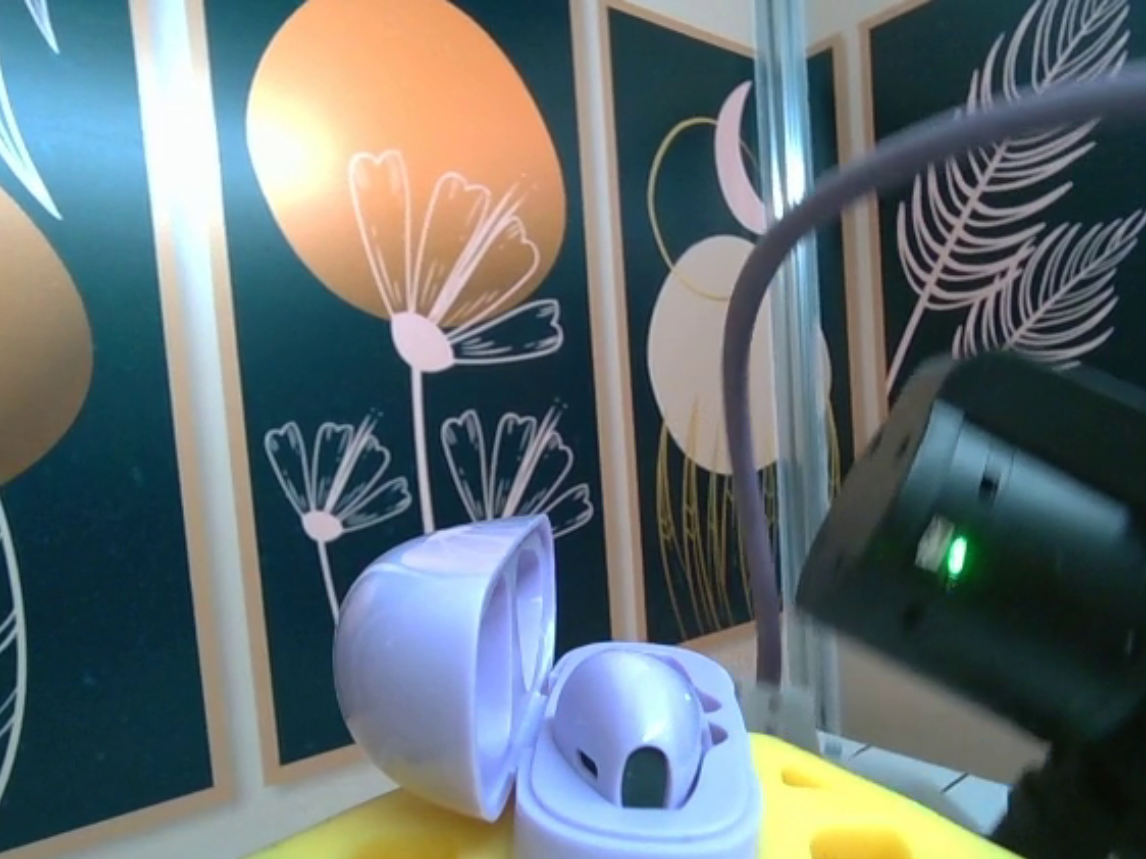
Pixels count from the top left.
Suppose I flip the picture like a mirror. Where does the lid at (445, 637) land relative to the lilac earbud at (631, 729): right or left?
right
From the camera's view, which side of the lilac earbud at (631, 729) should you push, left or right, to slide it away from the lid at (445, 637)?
left
